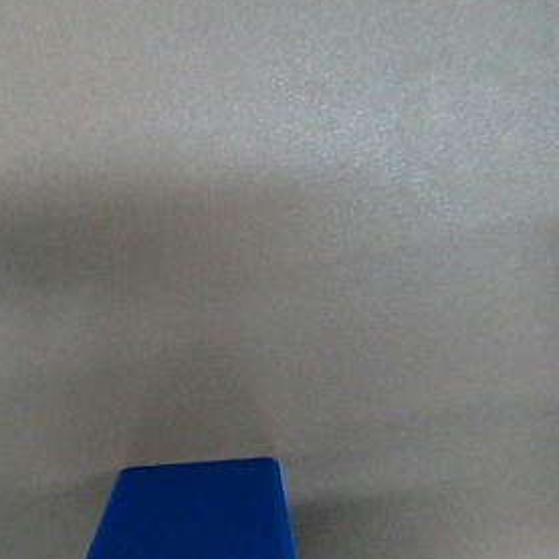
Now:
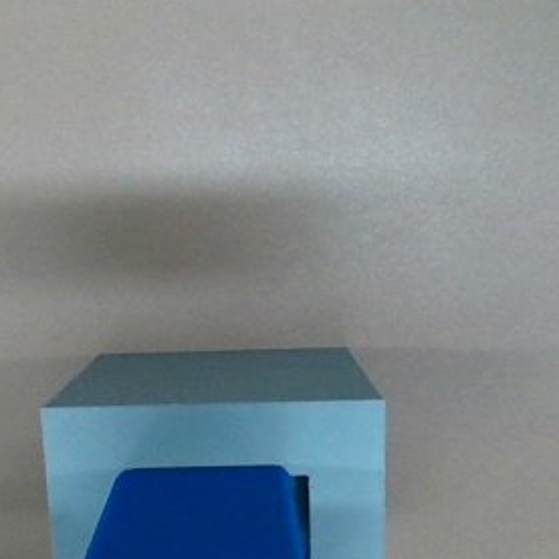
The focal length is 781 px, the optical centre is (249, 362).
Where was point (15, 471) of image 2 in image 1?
[532, 378]
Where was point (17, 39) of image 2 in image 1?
out of view
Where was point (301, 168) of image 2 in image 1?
out of view
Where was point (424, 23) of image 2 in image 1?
out of view
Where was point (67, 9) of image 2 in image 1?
out of view
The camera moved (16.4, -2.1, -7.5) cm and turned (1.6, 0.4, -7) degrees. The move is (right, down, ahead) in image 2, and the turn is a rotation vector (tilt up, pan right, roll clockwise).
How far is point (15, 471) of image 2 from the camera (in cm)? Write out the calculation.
In image 1: (532, 378)
Lens distortion: small
Without the rotation = (532, 378) rotated by (-1.6, -0.4, 7) degrees = (521, 434)
Parallax in x = 521 − 15 = 506 px
Pixels from centre = 521 − 249 = 272 px
Depth = (focal length × move right − pixels from centre × move ahead) / parallax = (781 × 16.4 − 272 × (-7.5)) / 506 = (12808.4 − (-2040)) / 506 = 14848.4 / 506 = 29.3 cm
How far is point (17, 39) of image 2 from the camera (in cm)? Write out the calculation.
In image 1: out of view, so can't triangulate
Depth ≈ 26.4 cm
